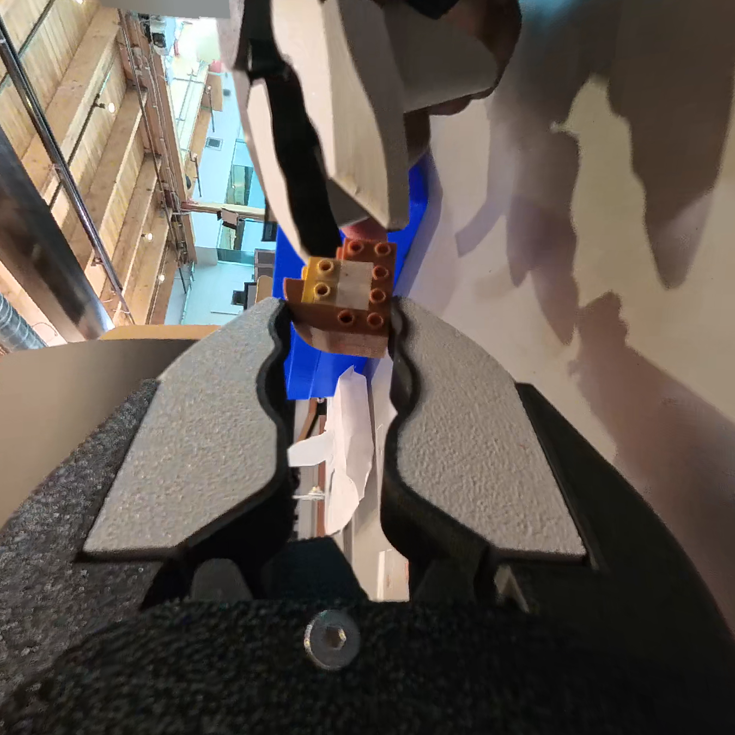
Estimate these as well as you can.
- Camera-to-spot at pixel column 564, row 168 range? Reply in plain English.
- Looking through the camera, the spot at pixel column 564, row 168 is about 0.161 meters away.
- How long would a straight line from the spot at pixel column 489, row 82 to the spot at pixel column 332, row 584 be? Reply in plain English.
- A straight line from the spot at pixel column 489, row 82 to the spot at pixel column 332, row 584 would be 0.193 meters long.
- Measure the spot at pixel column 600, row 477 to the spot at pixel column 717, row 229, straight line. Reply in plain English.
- Between the spot at pixel column 600, row 477 and the spot at pixel column 717, row 229, the distance is 0.072 meters.
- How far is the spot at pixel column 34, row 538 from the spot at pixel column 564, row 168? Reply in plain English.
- The distance of the spot at pixel column 34, row 538 from the spot at pixel column 564, row 168 is about 0.183 meters.
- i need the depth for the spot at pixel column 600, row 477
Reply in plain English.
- Relative to the camera, the spot at pixel column 600, row 477 sits at a depth of 0.077 meters.
